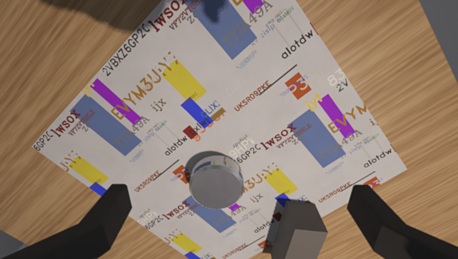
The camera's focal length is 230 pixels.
From the end effector fingertips to the block it is 29.2 cm.
To be level with the can, the gripper must still advance 19.4 cm.
Seen from the hand camera, aiming at the surface at (x=374, y=67) calls for a shift up.
The forward distance from the fingertips along the tool axis to the surface at (x=404, y=81) is 23.0 cm.
Seen from the gripper's frame, the fingertips reach the surface at (x=417, y=50) by moving 23.8 cm right, 4.1 cm up and 23.0 cm forward.
Taken left-right from the claw, the can is located 2.4 cm left.
